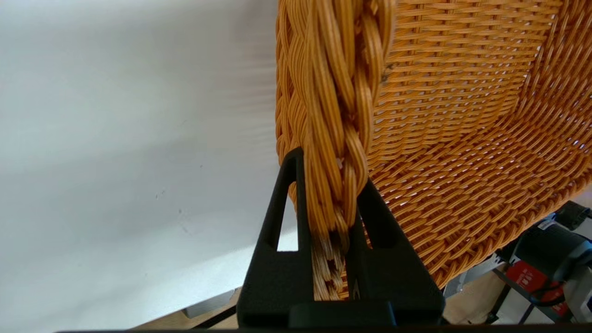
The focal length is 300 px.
**Question:** Distance of the spot at column 88, row 45 from the lens?
**Answer:** ~140mm

**Question:** Check whether the distance from the camera to the spot at column 89, row 14 exceeds 80mm.
**Answer:** yep

**Question:** Quick sanity check: the spot at column 214, row 294 more than 100mm out from the camera?
**Answer:** yep

**Question:** The spot at column 136, row 248 is how far from the camera?
**Answer:** ~200mm

**Question:** dist the spot at column 136, row 248 to the spot at column 111, row 266?
**Answer:** ~20mm

**Question:** Is the distance from the camera to the spot at column 111, row 266 greater than the distance to the spot at column 22, row 181?
**Answer:** yep

**Question:** What's the depth to the spot at column 142, row 110?
**Answer:** ~163mm

**Question:** Distance, the spot at column 22, row 181 to the spot at column 214, row 294?
**Answer:** ~160mm

